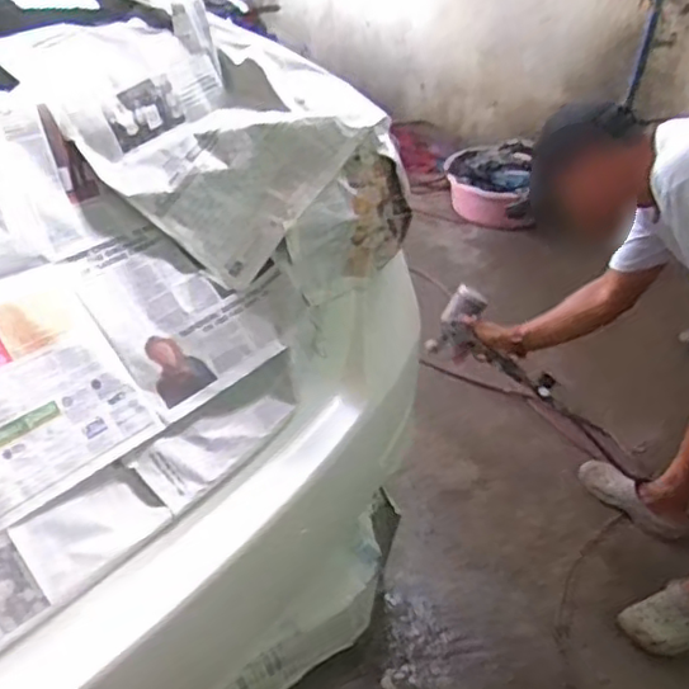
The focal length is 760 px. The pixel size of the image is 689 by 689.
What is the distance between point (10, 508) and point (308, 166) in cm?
64.1

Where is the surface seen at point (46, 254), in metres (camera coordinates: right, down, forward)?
(-0.402, -0.121, 1.020)

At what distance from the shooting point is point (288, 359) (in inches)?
46.24

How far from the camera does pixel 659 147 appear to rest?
1304 mm

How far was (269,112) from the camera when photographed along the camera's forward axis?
1.23 m

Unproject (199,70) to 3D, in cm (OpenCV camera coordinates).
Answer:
(-23.3, -44.2, 122.5)

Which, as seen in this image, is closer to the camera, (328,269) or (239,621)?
(328,269)

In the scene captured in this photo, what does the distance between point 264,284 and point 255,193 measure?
0.459 feet

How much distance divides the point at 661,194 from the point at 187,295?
0.77m

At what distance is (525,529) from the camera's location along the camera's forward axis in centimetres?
180.2

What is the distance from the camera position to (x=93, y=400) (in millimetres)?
988

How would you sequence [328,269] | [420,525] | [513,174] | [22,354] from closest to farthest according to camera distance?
[22,354], [328,269], [420,525], [513,174]

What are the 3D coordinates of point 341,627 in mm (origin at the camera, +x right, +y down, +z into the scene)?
(-5, 543, 1453)

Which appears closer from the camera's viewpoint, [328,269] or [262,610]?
[328,269]

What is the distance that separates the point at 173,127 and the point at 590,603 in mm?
1393

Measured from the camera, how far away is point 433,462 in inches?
76.11

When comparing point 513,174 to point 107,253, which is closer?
point 107,253

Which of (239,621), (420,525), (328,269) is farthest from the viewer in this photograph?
(420,525)

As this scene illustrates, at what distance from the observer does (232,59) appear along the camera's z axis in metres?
1.27

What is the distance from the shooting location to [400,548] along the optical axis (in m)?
1.85

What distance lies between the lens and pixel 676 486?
1.78 metres

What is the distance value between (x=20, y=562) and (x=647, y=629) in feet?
4.09
